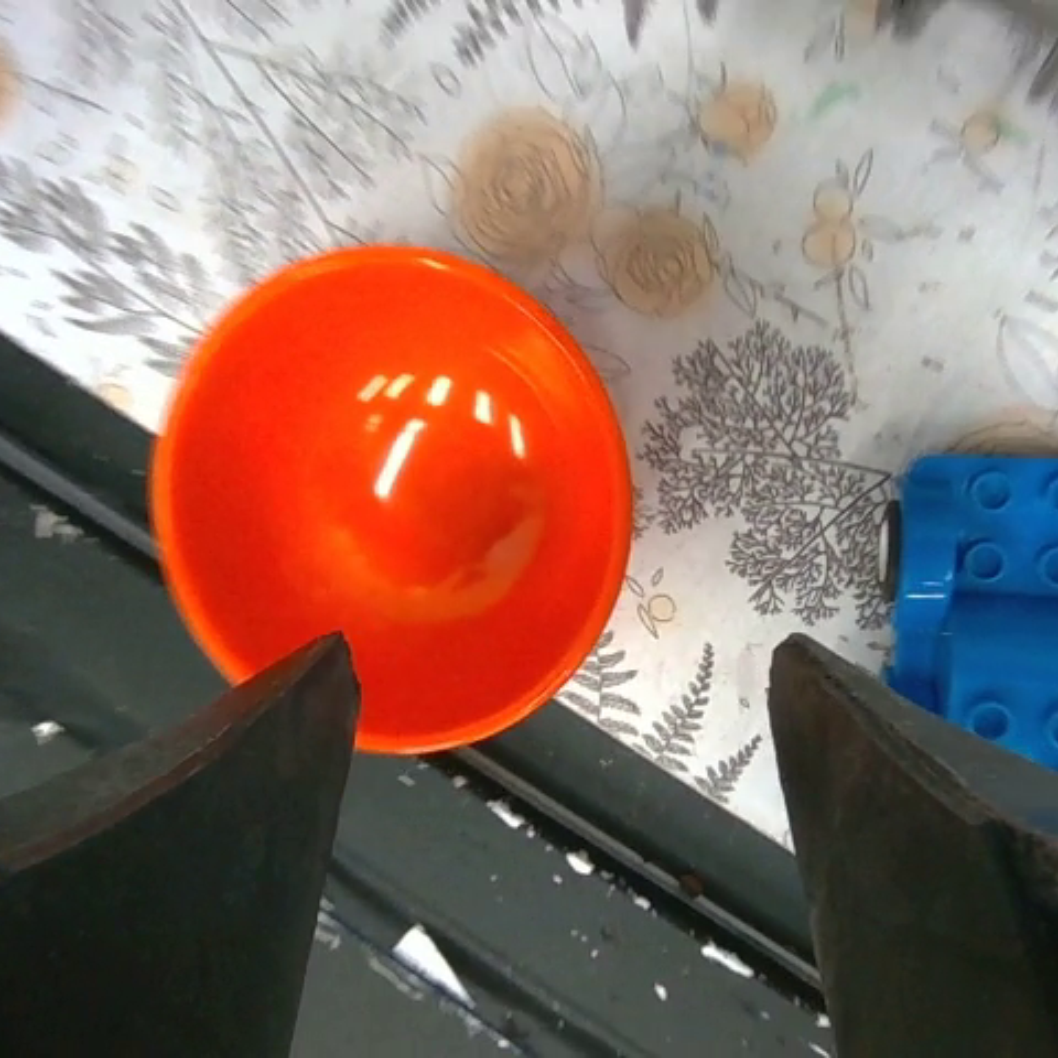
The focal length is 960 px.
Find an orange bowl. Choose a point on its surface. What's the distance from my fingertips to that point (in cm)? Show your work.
Where the fingertips would meet: pixel (559, 657), depth ≈ 14.9 cm
Orange bowl: pixel (395, 483), depth ≈ 24.1 cm
Forward = object depth - fingertip depth = 24.1 - 14.9 = 9.2 cm
Right of the fingertips ≈ -4.2 cm
Down from the fingertips ≈ -3.2 cm
Total distance = √(forward² + right² + down²) = √(9.2² + (-4.2)² + (-3.2)²) = 10.6 cm
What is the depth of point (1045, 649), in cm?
20.6
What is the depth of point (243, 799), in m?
0.100
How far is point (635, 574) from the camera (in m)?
0.258
